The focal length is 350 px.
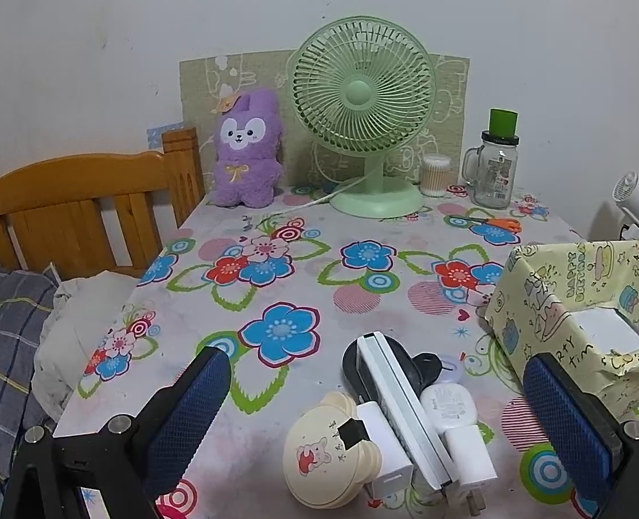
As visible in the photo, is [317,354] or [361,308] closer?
[317,354]

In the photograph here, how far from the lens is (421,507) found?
7.41 inches

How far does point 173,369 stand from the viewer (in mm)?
313

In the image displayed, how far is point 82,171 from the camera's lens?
0.678 m

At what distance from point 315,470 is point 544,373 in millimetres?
168

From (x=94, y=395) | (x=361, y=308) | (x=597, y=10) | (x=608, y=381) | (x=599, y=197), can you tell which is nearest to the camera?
(x=608, y=381)

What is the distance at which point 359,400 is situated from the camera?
0.878ft

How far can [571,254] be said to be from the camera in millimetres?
282

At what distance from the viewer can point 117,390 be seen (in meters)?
0.286

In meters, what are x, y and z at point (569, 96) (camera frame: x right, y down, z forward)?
(0.561, -0.381, 0.596)

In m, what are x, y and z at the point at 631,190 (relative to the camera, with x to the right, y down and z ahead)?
(0.694, -0.155, 0.551)

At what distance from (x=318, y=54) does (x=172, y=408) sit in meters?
0.485

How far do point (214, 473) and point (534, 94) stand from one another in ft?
2.786

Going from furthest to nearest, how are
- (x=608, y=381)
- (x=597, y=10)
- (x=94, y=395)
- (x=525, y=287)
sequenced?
(x=597, y=10), (x=94, y=395), (x=525, y=287), (x=608, y=381)

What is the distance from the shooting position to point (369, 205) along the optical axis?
0.588 m

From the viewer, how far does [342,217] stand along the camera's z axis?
0.592 m

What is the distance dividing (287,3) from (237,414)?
26.63 inches

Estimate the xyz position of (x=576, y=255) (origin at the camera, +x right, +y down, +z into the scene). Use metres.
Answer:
(0.254, -0.002, 0.283)

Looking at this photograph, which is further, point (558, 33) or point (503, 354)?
point (558, 33)

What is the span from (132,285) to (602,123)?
1092 mm

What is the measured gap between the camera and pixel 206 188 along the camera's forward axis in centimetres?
74.0

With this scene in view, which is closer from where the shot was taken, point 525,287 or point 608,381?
point 608,381

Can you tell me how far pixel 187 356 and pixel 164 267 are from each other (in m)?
0.192
